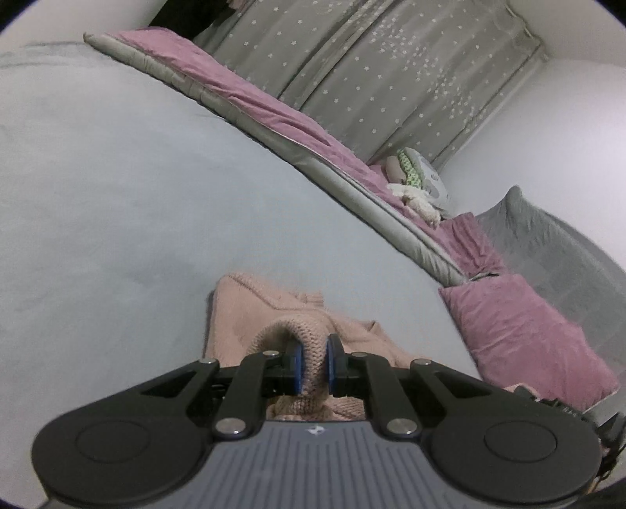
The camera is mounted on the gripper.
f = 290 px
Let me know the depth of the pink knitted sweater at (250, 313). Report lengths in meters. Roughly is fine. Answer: That's 0.29 meters.
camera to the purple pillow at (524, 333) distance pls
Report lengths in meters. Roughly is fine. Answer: I'd say 0.70 meters.
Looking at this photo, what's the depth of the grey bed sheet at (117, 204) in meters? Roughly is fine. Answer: Estimated at 0.31 meters.
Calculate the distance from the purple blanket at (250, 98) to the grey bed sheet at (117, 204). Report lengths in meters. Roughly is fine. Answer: It comes to 0.70 meters.
